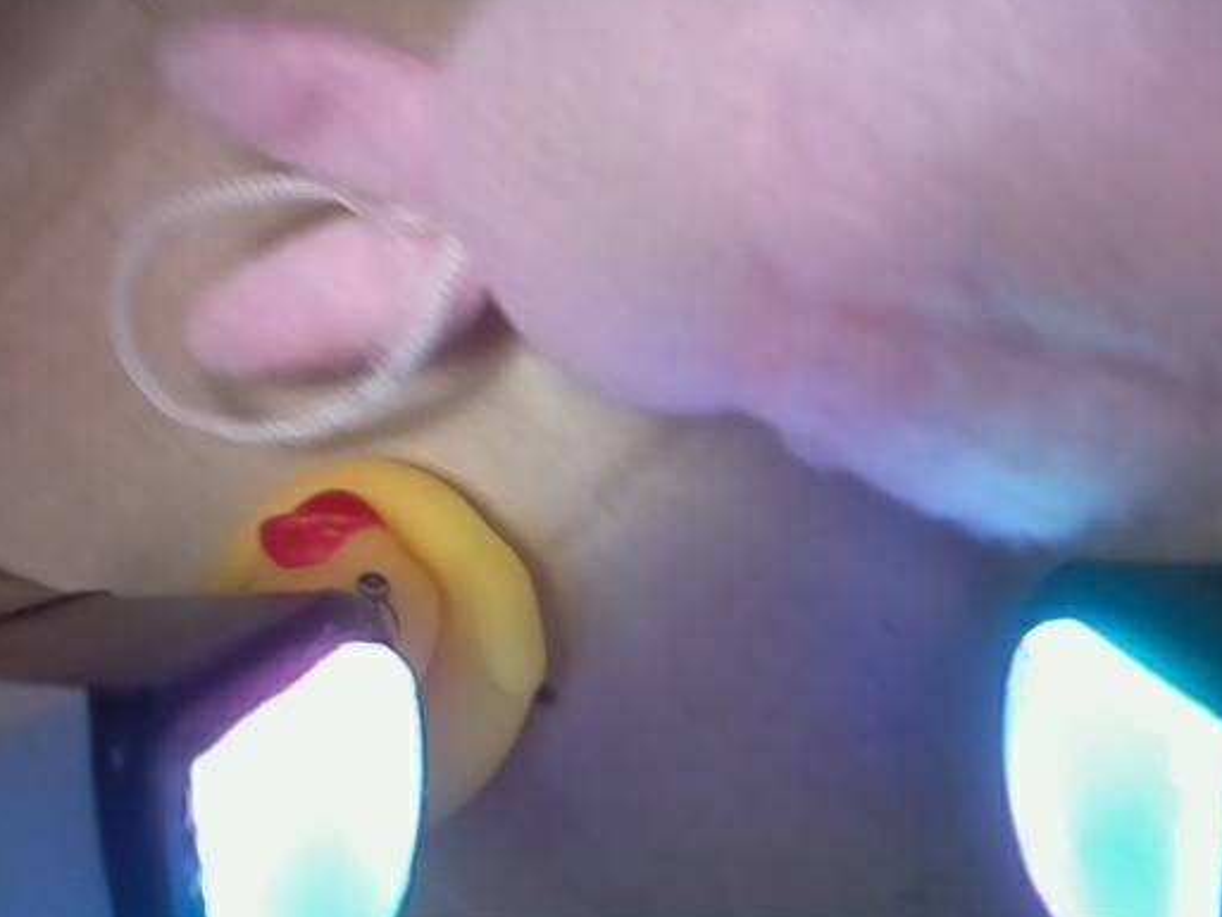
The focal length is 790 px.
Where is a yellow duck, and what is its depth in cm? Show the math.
Pixel: (377, 529)
Opposite edges: (282, 489), (519, 734)
Size in the image = sqrt((519 - 282)^2 + (734 - 489)^2) = 341 px
Physical size: about 3.3 cm
Distance = focal length * physical size / size in the image = 790 * 3.3 / 341 = 7.6 cm
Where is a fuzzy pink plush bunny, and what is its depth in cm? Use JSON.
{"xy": [1039, 208], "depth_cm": 4.0}
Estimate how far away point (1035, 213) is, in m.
0.040
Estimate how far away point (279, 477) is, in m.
0.076
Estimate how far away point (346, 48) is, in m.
0.060
